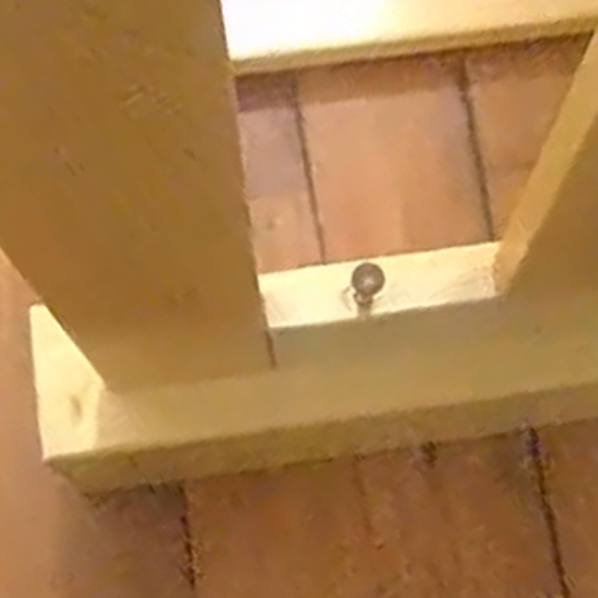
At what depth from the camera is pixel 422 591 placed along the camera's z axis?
22.59 inches

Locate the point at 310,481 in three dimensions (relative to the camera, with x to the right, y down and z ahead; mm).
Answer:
(6, 92, 590)

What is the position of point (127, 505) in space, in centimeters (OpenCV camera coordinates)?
(-8.6, 10.3, 59.0)

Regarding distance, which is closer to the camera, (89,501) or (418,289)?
(418,289)

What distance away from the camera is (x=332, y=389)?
494 mm

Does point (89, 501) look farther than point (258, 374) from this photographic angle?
Yes

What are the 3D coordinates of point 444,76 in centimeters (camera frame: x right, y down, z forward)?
(7.8, -11.8, 63.7)

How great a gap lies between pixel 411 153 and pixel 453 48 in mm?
59

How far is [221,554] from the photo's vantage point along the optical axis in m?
0.587

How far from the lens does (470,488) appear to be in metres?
0.584

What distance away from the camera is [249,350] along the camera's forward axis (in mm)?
468

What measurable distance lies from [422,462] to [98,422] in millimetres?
180

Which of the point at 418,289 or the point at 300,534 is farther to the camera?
the point at 300,534

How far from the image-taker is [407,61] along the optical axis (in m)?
0.637

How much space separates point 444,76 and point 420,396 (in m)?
0.214

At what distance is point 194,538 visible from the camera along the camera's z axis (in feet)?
1.930

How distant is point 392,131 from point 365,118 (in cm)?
1.6

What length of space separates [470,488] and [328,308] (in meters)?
0.178

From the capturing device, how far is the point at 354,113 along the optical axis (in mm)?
640

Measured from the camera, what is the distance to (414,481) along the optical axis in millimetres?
587

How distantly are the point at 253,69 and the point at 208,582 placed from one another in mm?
265
